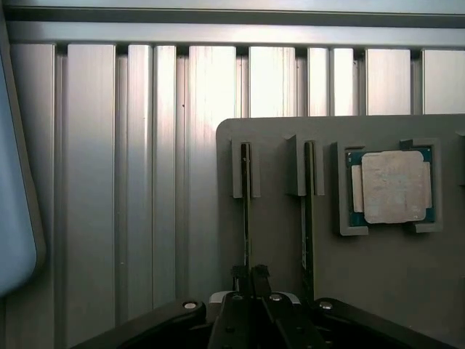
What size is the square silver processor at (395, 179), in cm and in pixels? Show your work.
Real size ≈ 4.3 cm
Edges: (394, 151), (397, 222)
Apparent size = sqrt((397 - 394)^2 + (222 - 151)^2) = 71 px
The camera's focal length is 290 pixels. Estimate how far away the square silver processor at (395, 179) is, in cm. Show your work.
Depth = focal length * real size / apparent size = 290 * 4.3 / 71 = 17.6 cm
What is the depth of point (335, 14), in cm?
19.4
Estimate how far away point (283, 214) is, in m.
0.183
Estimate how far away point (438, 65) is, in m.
0.195
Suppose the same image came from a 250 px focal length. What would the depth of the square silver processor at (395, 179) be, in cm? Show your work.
Depth = focal length * real size / apparent size = 250 * 4.3 / 71 = 15.1 cm
